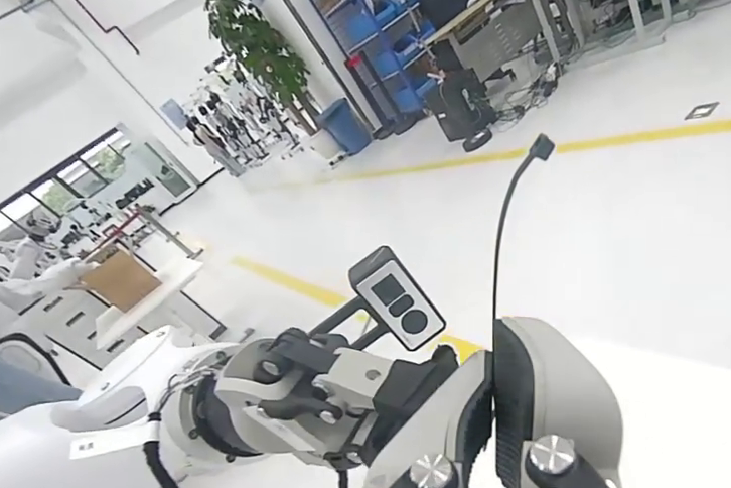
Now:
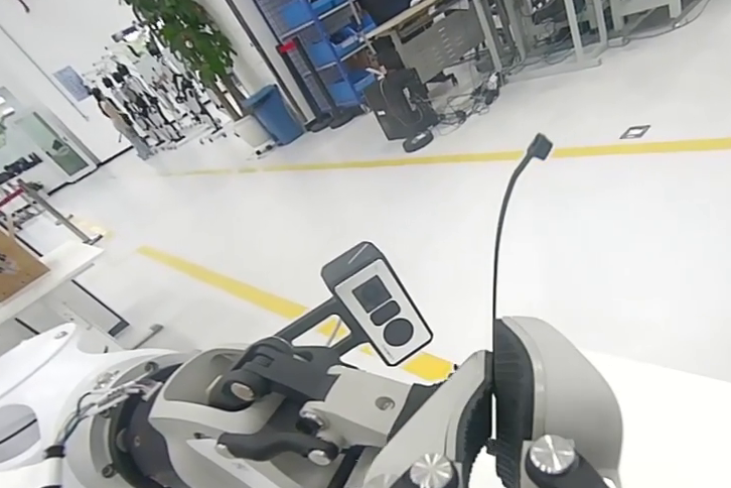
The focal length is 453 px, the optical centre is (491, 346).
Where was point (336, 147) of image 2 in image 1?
[401, 153]
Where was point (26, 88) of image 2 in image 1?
[139, 121]
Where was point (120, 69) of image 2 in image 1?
[212, 97]
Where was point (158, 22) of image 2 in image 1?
[242, 51]
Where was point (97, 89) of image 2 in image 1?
[194, 117]
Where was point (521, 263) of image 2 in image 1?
[580, 257]
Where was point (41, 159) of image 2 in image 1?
[153, 184]
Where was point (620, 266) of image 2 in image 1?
[684, 255]
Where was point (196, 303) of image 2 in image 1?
[280, 307]
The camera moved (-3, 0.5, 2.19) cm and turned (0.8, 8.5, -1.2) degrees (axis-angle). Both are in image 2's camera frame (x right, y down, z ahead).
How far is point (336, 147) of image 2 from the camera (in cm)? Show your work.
In image 1: (401, 153)
Lens distortion: small
Without the rotation = (401, 153) rotated by (-0.8, -8.5, 1.2) degrees = (333, 150)
Disparity in x = 333 - 336 = -3 px, too small to triangulate
Estimated depth ≈ 427.0 cm
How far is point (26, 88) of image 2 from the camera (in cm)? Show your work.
In image 1: (139, 121)
Lens distortion: small
Without the rotation = (139, 121) rotated by (-0.8, -8.5, 1.2) degrees = (25, 89)
Disparity in x = 25 - 26 = -1 px, too small to triangulate
Estimated depth ≈ 501.2 cm
